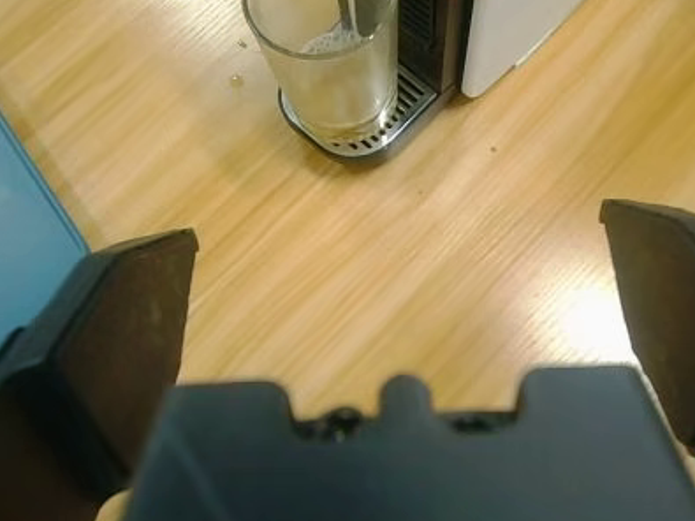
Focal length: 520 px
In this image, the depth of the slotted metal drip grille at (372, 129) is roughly 31.3 centimetres.
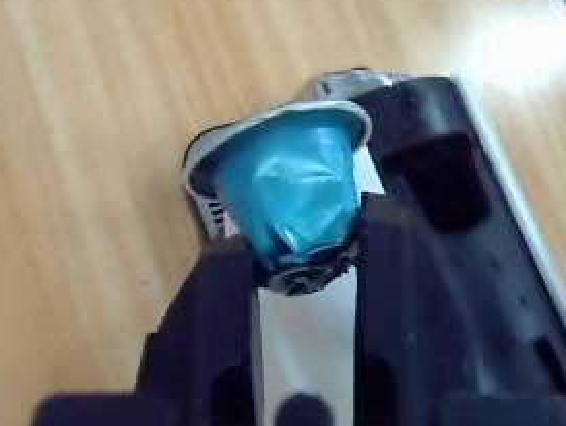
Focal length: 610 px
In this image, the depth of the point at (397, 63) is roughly 50.5 centimetres.
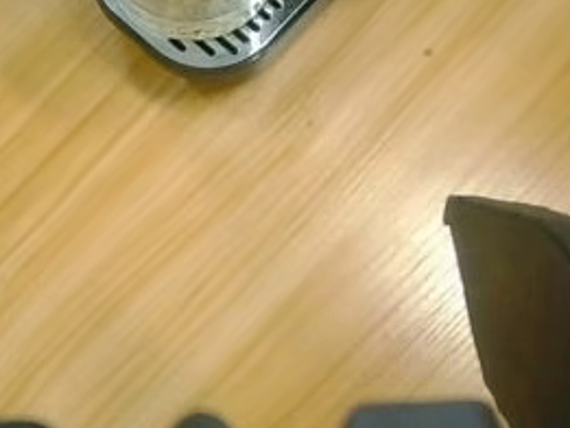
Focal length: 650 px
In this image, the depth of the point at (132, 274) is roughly 25.1 centimetres.
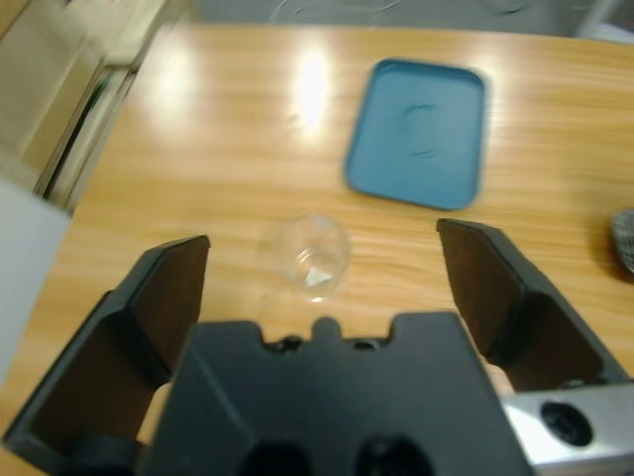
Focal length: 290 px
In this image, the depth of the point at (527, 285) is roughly 7.2 centimetres.
